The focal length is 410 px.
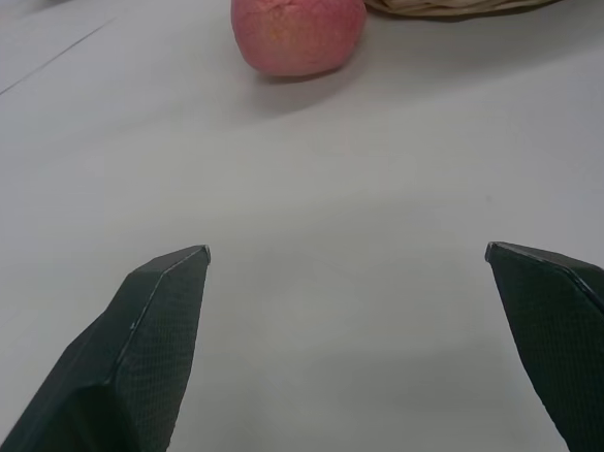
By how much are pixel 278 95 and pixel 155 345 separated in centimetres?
19.1

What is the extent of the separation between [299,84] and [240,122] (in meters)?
0.04

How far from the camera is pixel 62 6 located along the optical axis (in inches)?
17.81

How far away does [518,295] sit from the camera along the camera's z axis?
88mm

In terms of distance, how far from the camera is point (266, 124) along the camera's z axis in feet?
0.73

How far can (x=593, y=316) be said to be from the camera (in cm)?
6.5

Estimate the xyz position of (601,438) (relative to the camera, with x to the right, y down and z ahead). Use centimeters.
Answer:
(4.7, 3.3, 6.3)

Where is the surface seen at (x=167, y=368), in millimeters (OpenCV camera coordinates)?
(-24, 25, 72)

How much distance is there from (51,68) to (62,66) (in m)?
0.01

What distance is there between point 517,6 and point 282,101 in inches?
5.40

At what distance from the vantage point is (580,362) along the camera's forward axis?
0.222 ft

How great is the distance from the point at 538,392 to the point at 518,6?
219mm

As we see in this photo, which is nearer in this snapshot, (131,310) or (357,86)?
(131,310)

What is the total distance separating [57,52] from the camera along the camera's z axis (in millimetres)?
378

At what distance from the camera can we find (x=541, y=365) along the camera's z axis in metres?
0.08

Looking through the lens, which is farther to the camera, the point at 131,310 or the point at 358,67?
the point at 358,67

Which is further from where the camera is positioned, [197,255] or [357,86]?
[357,86]

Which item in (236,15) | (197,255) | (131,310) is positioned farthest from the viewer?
(236,15)

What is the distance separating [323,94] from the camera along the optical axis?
22.4 centimetres

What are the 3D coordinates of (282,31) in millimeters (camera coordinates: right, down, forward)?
(-9, -94, 197)

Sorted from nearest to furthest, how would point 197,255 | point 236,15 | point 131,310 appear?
point 131,310 → point 197,255 → point 236,15

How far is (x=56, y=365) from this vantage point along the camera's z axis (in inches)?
2.36
